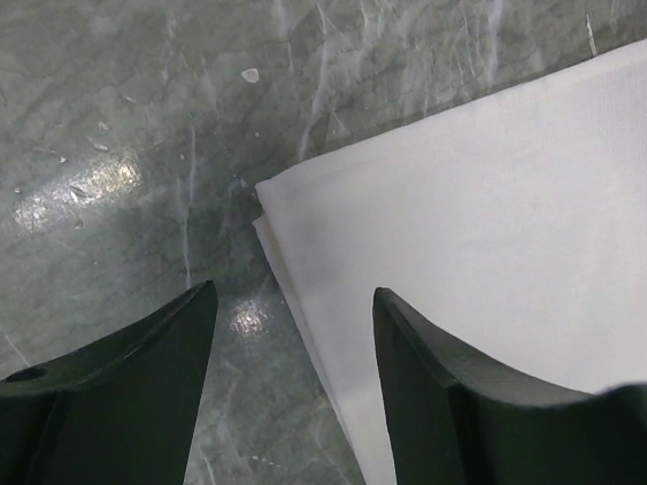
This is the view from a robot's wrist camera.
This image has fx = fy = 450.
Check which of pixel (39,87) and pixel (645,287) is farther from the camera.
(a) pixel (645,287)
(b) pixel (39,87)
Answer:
(a)
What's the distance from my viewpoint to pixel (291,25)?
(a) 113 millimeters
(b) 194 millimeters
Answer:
(b)
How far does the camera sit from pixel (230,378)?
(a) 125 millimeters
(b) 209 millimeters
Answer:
(b)
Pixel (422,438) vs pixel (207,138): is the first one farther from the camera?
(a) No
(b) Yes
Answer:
(a)
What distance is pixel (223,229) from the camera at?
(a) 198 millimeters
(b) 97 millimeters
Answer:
(a)
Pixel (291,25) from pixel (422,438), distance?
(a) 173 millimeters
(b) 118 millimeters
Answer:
(a)
